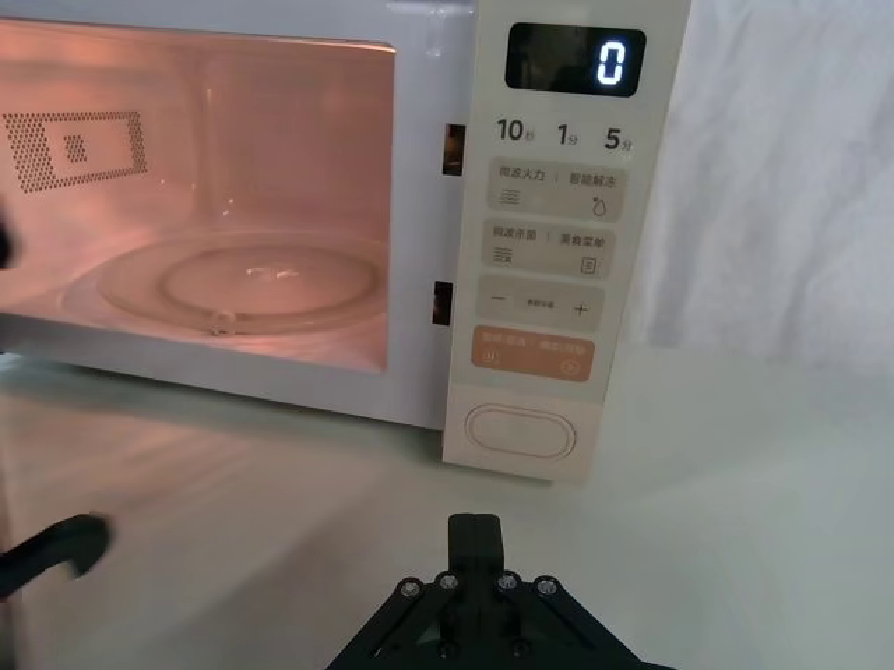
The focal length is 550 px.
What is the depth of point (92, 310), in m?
0.37
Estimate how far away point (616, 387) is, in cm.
43.5
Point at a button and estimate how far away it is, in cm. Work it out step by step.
Position in the image: (532, 433)
Edges: (465, 421), (574, 441)
Size in the image = sqrt((574 - 465)^2 + (441 - 421)^2) = 111 px
Real size: about 5.8 cm
Depth = focal length * real size / size in the image = 550 * 5.8 / 111 = 28.7 cm
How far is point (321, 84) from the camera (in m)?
0.54
